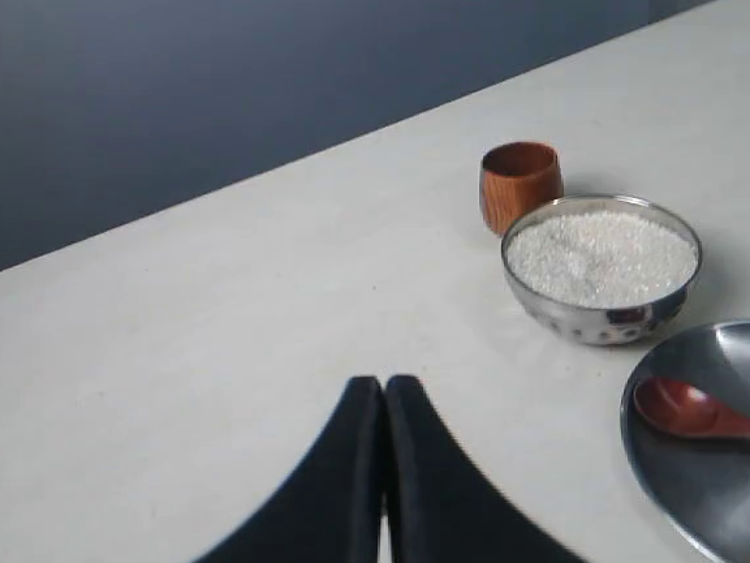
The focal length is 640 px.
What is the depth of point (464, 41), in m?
1.135
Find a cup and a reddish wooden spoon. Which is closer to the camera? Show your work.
Cup: at (521, 179), depth ≈ 55.5 cm
Reddish wooden spoon: at (680, 409), depth ≈ 41.5 cm
Depths: 41.5 < 55.5
Answer: reddish wooden spoon
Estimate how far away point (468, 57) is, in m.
1.156
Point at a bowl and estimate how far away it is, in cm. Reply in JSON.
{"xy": [587, 325], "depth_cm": 44.2}
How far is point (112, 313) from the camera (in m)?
0.635
